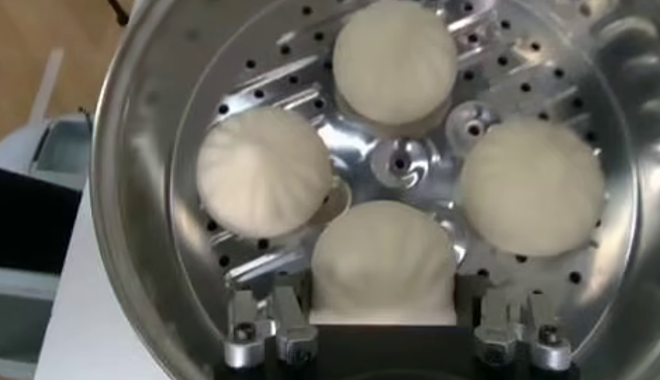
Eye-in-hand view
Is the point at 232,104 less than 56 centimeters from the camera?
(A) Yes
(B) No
A
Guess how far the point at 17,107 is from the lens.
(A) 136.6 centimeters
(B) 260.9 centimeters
A
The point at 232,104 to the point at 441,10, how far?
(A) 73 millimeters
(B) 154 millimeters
B
